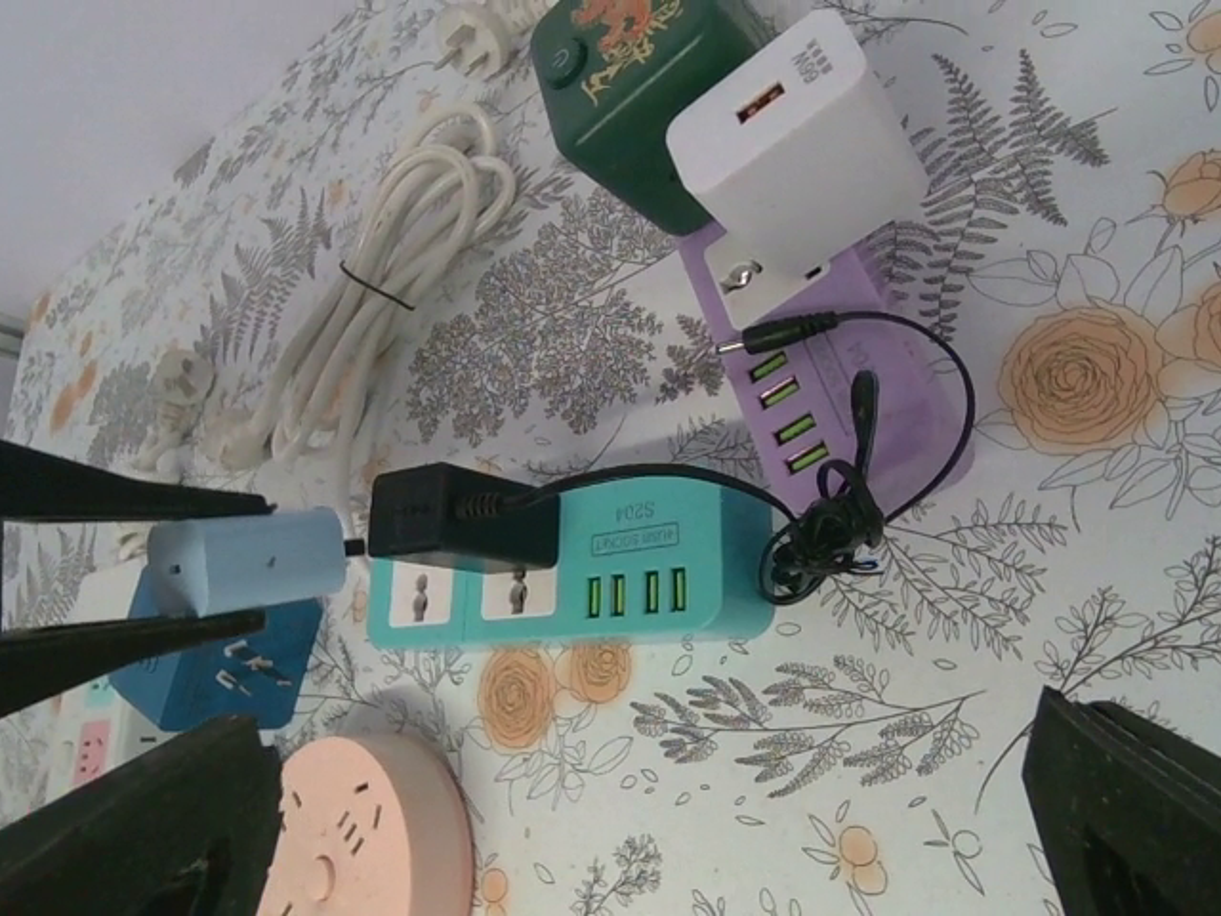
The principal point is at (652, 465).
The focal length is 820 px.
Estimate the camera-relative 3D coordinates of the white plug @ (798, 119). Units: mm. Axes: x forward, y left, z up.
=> (187, -34, 79)
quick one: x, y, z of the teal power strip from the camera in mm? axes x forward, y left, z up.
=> (244, -3, -21)
